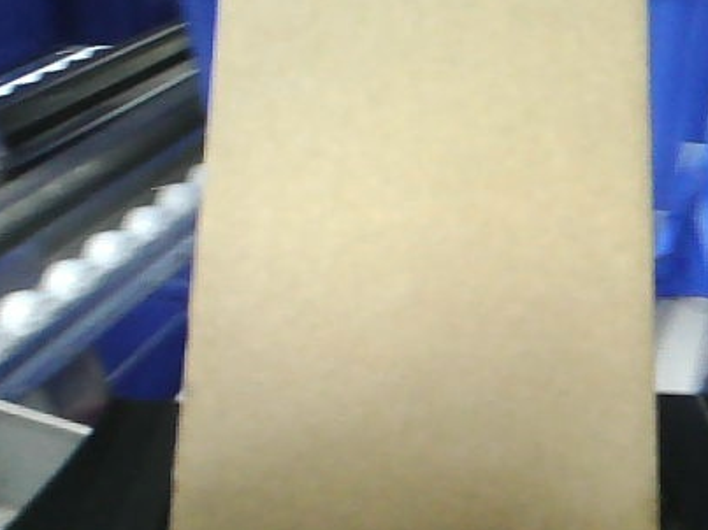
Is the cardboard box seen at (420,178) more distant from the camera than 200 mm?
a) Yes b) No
b
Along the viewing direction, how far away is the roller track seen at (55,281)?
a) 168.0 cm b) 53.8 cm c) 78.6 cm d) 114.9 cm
b
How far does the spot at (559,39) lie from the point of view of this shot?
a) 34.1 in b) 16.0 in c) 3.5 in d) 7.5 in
c
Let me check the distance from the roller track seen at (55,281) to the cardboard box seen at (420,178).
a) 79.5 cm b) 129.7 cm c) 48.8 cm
c
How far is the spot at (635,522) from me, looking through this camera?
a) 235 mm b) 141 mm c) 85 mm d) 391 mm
c
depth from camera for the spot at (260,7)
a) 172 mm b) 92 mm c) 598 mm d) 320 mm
b
